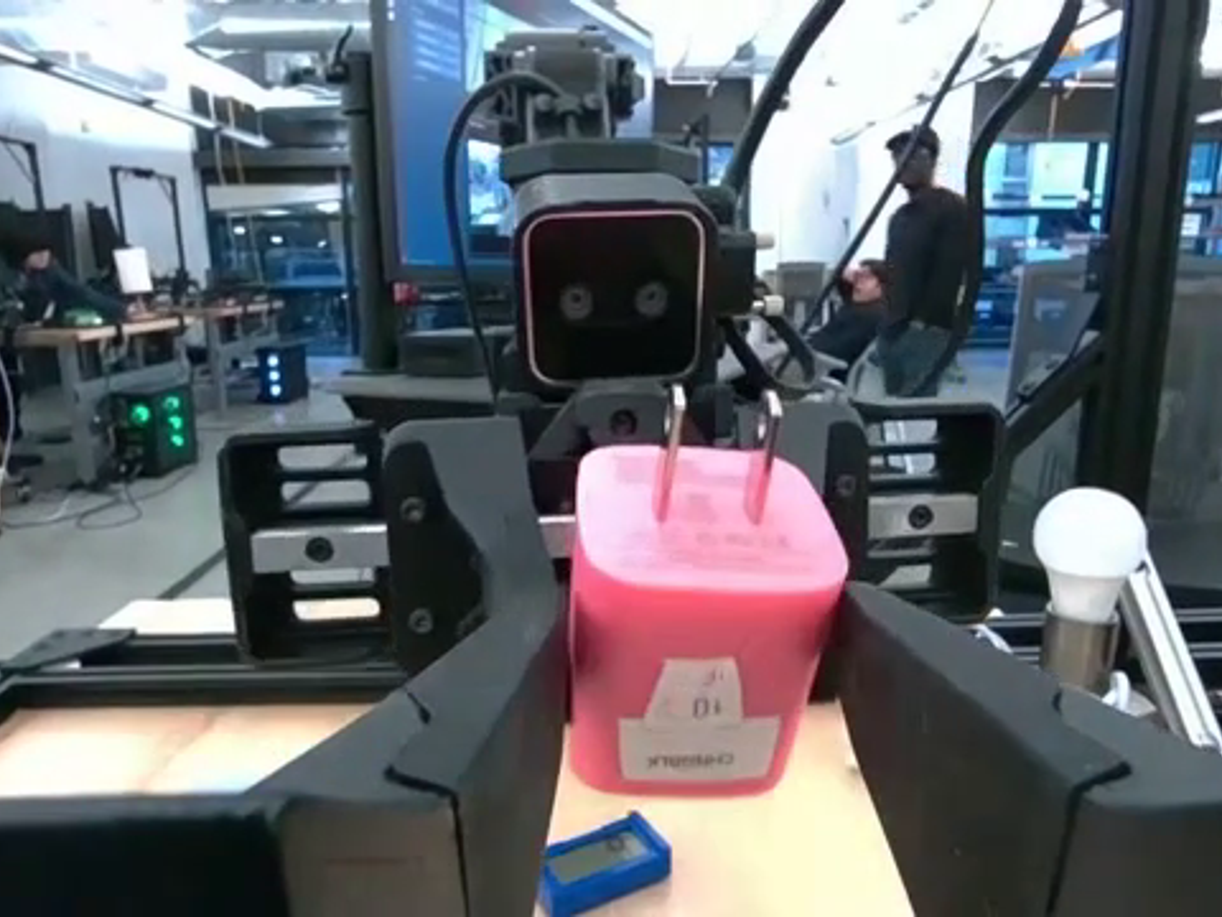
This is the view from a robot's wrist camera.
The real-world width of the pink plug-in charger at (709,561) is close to 0.03 m.
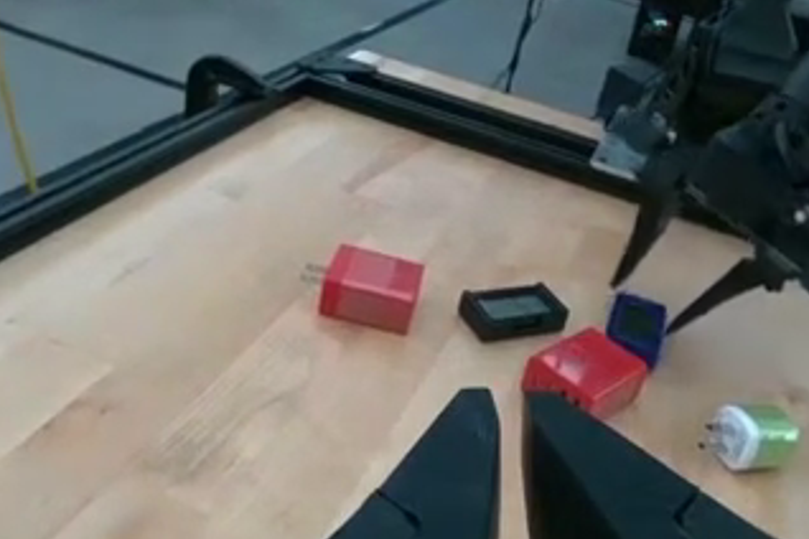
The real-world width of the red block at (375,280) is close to 0.05 m.
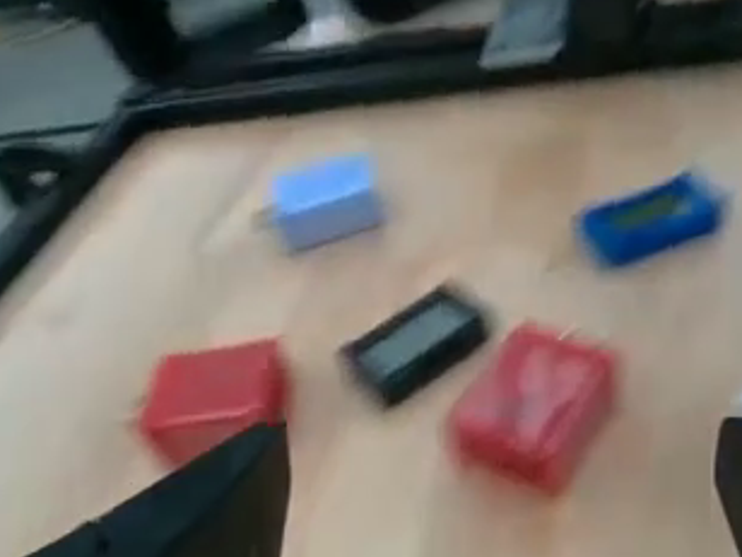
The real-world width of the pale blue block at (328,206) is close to 0.06 m.
